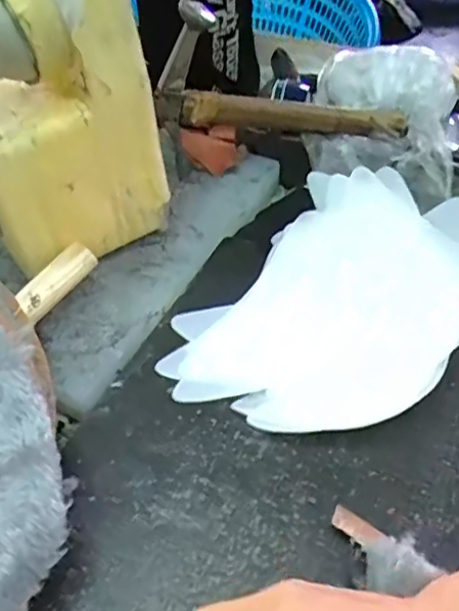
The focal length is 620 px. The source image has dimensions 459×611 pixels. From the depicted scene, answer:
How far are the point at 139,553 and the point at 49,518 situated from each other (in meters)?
0.054

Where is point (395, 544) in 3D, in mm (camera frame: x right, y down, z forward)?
(81, 116, 300)

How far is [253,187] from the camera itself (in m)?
0.537

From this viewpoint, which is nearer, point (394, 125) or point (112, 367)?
point (112, 367)

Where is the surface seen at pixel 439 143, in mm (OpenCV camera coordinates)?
(175, -135, 516)

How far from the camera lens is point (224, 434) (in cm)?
36.9

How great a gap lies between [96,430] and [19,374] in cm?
6.3

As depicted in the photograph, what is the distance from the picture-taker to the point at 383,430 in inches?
14.32

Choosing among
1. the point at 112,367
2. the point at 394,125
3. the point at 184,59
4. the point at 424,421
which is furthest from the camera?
the point at 394,125

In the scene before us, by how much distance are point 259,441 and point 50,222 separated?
0.206m

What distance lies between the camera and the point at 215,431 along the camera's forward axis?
0.370m

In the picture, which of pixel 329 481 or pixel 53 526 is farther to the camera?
pixel 329 481

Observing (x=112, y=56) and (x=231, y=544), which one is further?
(x=112, y=56)

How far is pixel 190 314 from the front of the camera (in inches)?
17.19

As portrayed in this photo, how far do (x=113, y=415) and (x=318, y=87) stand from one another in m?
0.376

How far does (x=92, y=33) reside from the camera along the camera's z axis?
0.372 m

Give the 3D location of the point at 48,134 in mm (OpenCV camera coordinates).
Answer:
(-113, -107, 390)

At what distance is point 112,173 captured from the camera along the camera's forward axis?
0.432 meters

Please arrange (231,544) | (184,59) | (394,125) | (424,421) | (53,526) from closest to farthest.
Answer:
(53,526), (231,544), (424,421), (184,59), (394,125)

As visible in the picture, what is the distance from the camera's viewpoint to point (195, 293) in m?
0.454

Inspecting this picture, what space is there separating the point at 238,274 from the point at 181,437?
14.7cm

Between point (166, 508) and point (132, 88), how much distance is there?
0.258 metres

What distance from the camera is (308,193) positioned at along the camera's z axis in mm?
507
